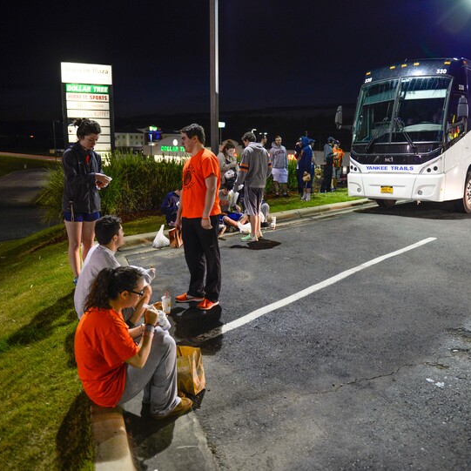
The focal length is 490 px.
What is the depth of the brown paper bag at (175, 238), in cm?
600.6
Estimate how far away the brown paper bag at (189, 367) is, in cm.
361.3
